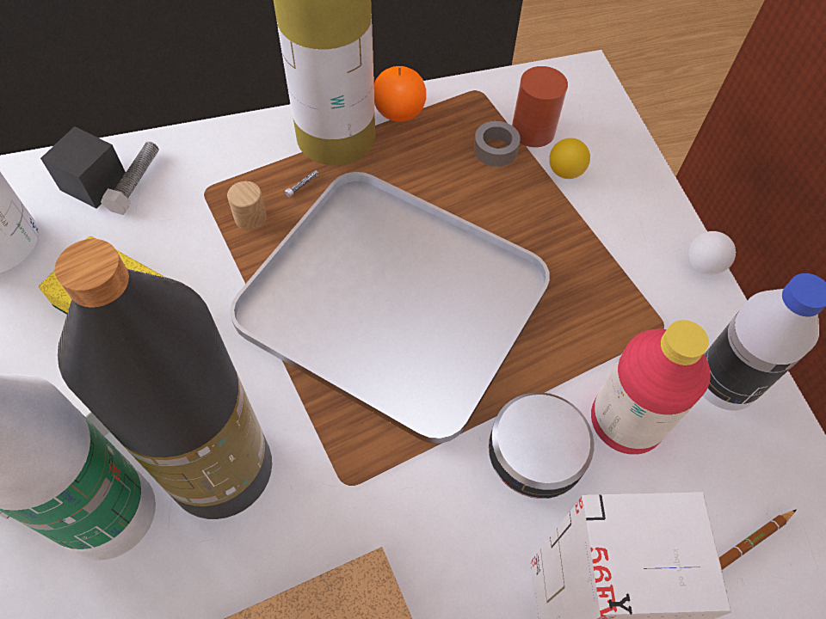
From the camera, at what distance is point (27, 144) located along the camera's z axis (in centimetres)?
111.3

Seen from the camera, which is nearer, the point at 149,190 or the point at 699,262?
the point at 699,262

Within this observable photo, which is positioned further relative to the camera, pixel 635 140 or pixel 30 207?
pixel 635 140

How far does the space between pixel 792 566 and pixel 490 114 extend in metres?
0.541

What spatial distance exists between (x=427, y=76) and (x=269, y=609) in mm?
914

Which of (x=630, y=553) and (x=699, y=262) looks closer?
(x=630, y=553)

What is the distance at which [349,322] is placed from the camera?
69.0 centimetres

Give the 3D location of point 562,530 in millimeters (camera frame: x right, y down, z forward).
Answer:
(97, 144, 475)

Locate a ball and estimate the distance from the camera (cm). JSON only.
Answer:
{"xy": [711, 253], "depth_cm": 69.9}

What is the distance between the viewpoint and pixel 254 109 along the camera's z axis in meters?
1.174

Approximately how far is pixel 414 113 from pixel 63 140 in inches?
14.29

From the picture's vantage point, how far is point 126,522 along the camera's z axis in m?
0.552

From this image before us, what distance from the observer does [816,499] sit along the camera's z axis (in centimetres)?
61.8

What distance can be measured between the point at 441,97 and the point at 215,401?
0.526 m

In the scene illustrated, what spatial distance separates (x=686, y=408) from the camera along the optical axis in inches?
21.73

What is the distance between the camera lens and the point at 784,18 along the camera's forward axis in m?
0.889

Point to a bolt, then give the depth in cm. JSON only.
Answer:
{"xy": [130, 180], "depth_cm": 75.4}

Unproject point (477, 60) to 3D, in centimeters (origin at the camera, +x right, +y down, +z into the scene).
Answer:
(10.8, -41.4, 121.2)

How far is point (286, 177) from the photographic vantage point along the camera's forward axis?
78.1 cm
